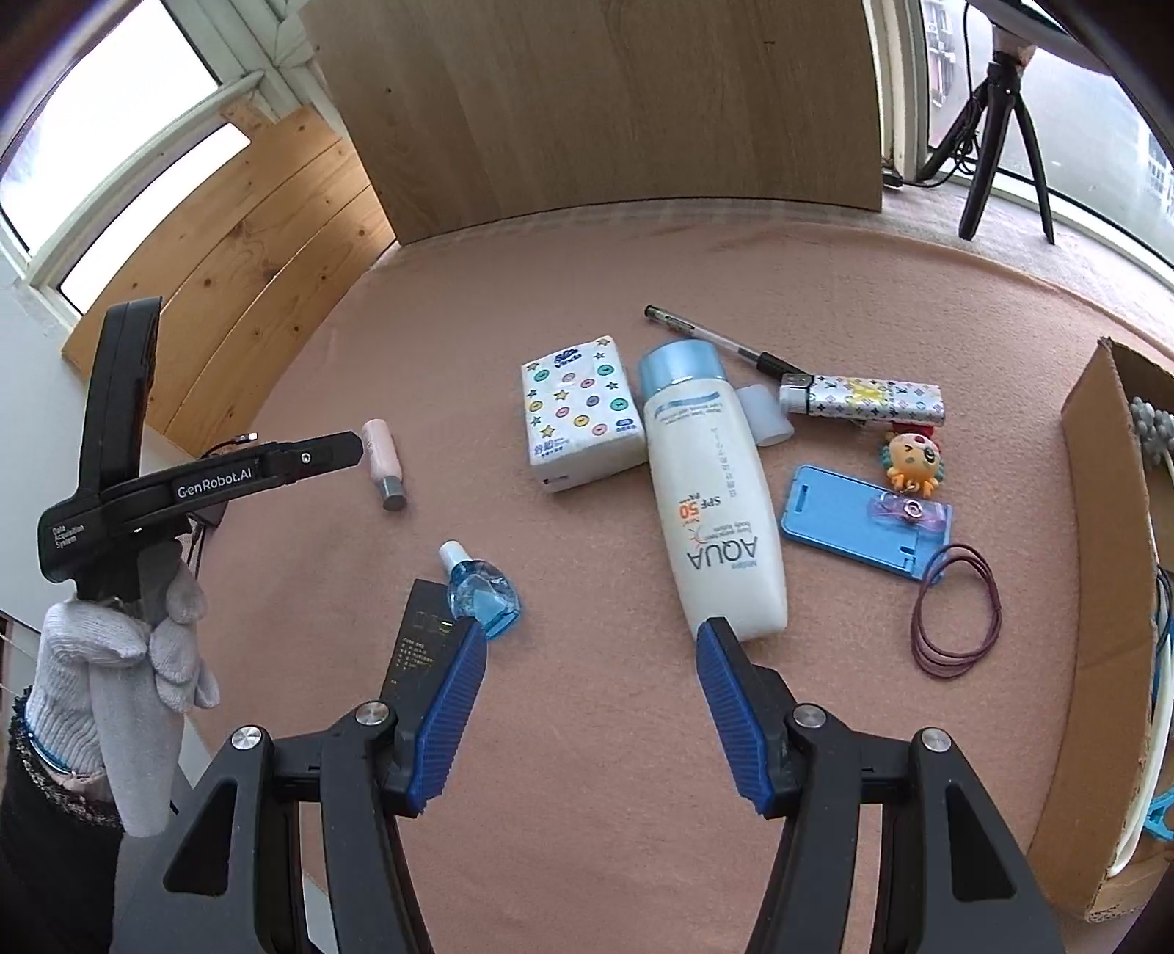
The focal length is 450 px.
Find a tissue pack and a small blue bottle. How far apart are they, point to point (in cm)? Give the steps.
Tissue pack: pixel (580, 410), depth ≈ 20.7 cm
Small blue bottle: pixel (481, 591), depth ≈ 19.8 cm
Gap in the image plane ≈ 9.4 cm
Depth gap = 20.7 − 19.8 = 0.9 cm
Straight-line distance = √(gap in the image plane² + depth gap²) = √(9.4² + 0.9²) = 9.4 cm
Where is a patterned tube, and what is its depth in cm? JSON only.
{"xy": [862, 399], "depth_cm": 17.2}
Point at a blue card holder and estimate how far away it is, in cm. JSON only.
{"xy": [862, 522], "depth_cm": 16.7}
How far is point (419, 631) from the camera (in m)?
0.214
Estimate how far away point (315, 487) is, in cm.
29.8
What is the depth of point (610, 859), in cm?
14.0
